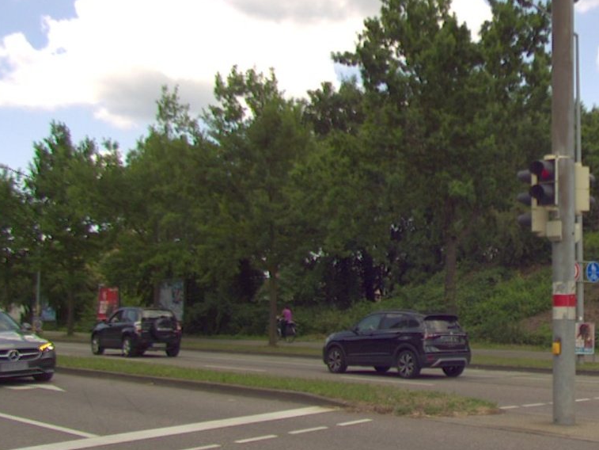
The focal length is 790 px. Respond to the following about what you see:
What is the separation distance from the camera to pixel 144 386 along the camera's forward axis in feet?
48.5

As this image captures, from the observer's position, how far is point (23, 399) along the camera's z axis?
13.3 m

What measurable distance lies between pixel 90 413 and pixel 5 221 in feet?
156

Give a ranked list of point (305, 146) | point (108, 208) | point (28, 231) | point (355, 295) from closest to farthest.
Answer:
point (305, 146) → point (108, 208) → point (355, 295) → point (28, 231)

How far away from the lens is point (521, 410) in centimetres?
1074

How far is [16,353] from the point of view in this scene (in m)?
15.5

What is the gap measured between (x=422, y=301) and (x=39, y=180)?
22.1 metres

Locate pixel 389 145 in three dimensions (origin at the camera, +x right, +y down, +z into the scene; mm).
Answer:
(2754, -2330, 23973)

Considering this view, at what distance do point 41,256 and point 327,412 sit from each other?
4148cm

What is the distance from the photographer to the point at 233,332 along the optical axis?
46238 mm

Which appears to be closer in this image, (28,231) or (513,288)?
(513,288)

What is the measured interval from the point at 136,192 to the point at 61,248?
13657mm

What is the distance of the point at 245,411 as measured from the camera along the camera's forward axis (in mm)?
10802

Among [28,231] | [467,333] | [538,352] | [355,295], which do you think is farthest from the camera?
[28,231]

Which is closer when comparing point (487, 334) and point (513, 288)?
point (487, 334)

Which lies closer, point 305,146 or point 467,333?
point 467,333

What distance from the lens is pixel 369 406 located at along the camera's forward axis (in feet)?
34.0

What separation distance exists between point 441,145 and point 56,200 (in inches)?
1044

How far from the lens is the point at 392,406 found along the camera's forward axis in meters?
10.3

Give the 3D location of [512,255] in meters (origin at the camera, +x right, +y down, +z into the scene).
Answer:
(10.39, 1.39, 37.63)

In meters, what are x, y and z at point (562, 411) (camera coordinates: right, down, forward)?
(3.78, 2.62, 10.84)

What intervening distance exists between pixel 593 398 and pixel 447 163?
12.7m

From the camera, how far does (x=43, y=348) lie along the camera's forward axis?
16218 mm
